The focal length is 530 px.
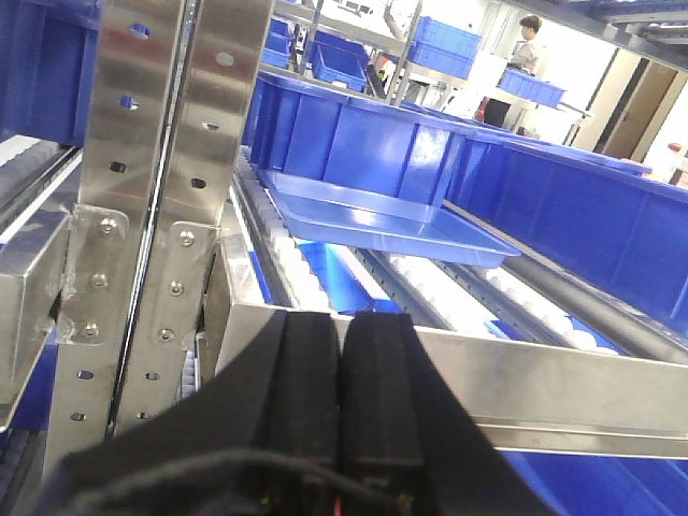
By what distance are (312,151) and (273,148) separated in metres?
0.062

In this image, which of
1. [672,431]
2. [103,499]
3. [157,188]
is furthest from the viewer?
[672,431]

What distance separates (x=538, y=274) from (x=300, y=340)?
76.9 centimetres

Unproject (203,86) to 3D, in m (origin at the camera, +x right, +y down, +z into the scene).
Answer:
(-0.091, -0.107, 0.383)

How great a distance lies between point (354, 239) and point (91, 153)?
1.115ft

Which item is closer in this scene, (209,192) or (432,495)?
(432,495)

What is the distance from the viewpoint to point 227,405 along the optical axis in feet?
0.254

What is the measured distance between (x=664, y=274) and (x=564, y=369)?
0.374m

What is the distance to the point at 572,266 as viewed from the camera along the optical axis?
84.9 cm

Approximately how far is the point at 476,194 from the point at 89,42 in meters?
0.722

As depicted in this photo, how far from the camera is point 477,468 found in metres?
0.069

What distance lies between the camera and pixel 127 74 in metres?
0.361

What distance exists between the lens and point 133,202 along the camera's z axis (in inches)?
15.85

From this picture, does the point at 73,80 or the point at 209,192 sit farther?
the point at 73,80

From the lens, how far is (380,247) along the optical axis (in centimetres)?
64.3

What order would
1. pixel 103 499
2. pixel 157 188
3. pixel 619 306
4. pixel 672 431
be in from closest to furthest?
pixel 103 499 < pixel 157 188 < pixel 672 431 < pixel 619 306

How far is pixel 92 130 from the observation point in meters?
0.373

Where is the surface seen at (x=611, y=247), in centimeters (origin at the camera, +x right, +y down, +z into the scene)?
(41.1, 1.9, 78.4)

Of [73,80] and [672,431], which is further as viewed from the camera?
[73,80]

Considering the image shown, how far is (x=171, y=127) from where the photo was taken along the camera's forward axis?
390 mm

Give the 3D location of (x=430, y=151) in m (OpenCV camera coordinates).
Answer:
(0.168, -0.142, 0.897)

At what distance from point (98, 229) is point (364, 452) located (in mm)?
376

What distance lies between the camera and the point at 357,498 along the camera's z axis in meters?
0.071
